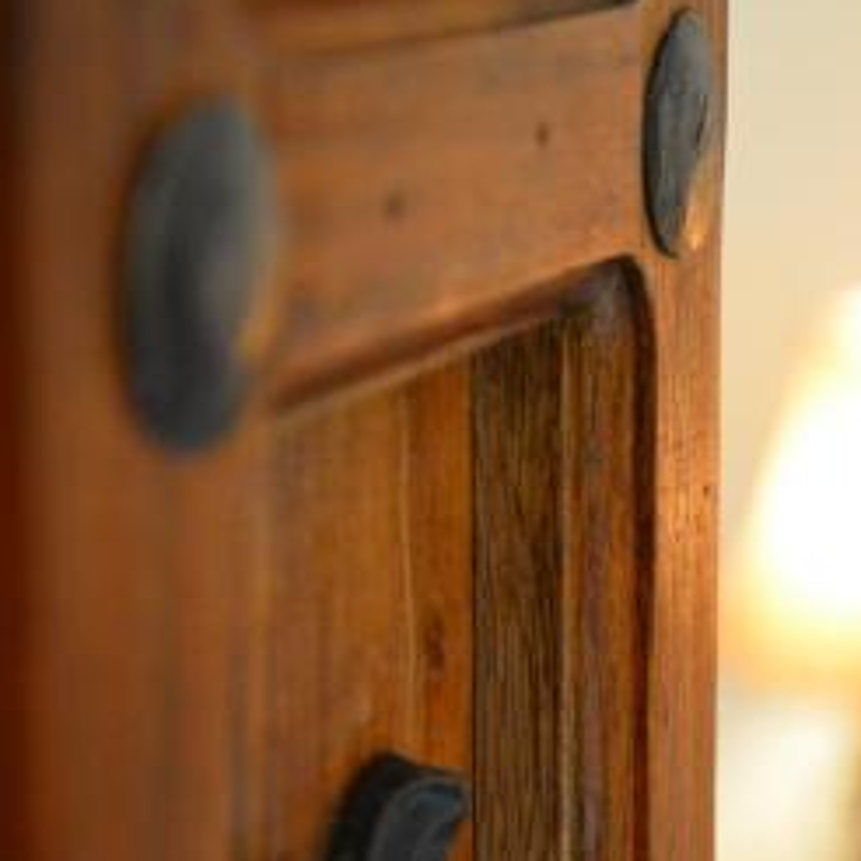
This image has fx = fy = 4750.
### Could you estimate how far the black object on wood at column 197, row 271 is from the camera?
~477 millimeters

### Tell me the distance from the viewpoint to the surface at column 243, row 250.
~480 millimeters

### Please report the distance between the lens and the surface at column 190, row 348.
~477 millimeters

